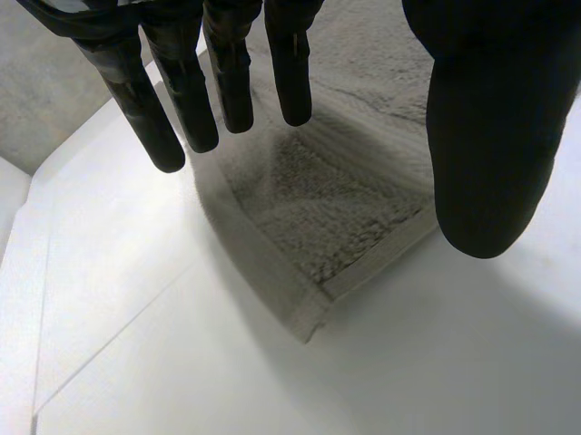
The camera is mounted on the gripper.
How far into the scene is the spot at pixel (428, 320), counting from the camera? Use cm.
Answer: Roughly 11.8 cm.
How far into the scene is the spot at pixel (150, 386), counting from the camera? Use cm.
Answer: Roughly 16.0 cm.
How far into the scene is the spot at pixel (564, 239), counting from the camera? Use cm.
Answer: Roughly 11.1 cm.
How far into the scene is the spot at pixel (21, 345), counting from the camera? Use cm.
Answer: Roughly 24.2 cm.
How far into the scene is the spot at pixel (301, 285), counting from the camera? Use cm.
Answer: Roughly 15.0 cm.
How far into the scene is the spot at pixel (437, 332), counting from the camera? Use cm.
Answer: Roughly 11.5 cm.
